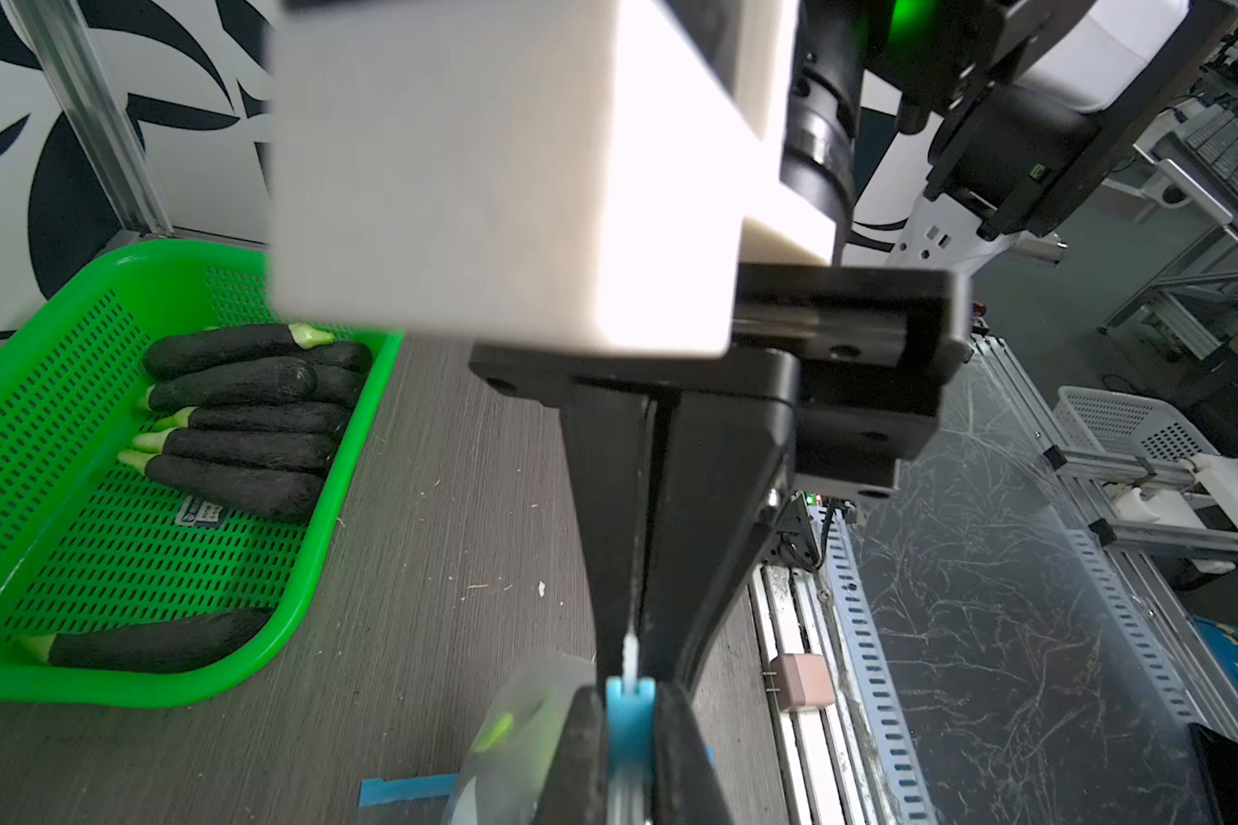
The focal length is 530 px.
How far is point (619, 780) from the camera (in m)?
0.083
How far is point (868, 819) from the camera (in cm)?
43.3
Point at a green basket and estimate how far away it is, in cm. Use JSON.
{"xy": [14, 538], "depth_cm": 38.7}
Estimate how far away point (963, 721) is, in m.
0.503
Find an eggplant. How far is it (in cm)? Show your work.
Pixel: (275, 378)
Opposite edges: (149, 389), (315, 377)
Apparent size = √((315 − 149)² + (389 − 377)²) = 166 px
Actual size ≈ 14.1 cm
Depth = focal length × actual size / apparent size = 530 × 14.1 / 166 = 45.0 cm
